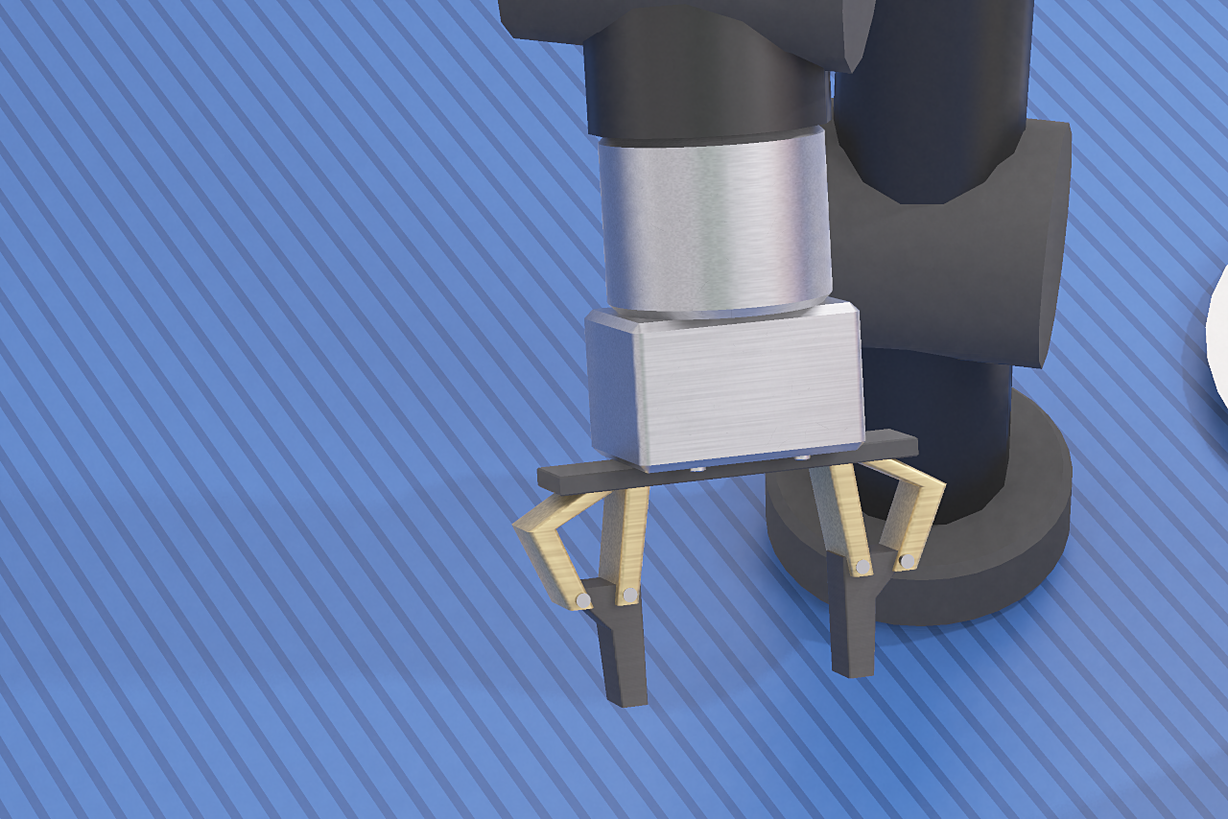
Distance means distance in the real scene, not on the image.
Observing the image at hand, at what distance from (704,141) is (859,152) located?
1.293 feet

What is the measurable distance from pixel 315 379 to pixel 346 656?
166 mm

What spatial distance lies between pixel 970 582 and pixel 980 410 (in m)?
0.073

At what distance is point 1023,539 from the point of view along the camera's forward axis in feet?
5.998

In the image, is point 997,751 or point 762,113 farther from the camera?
point 997,751

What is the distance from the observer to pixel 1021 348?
1.743 metres

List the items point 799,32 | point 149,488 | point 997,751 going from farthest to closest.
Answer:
1. point 149,488
2. point 997,751
3. point 799,32

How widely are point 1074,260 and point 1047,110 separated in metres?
0.103

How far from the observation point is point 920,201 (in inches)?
67.89

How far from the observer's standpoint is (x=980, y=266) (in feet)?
5.649

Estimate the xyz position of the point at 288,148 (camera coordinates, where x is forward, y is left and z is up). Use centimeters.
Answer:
(207.2, 15.0, 12.0)

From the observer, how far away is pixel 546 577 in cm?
137.1

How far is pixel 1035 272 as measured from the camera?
5.638ft

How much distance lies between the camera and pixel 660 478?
136.8 centimetres

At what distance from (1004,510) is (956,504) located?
0.023 metres

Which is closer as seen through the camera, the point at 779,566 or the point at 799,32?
the point at 799,32

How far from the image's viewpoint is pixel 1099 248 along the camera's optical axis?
2004mm

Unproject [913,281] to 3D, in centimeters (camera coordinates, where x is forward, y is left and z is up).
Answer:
(173.0, -11.5, 4.9)

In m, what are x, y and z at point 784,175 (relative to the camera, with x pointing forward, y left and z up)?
(1.347, -0.051, 0.070)

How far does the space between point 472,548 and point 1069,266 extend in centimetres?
30.9

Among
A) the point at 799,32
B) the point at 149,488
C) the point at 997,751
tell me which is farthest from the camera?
the point at 149,488

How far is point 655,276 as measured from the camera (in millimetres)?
1350
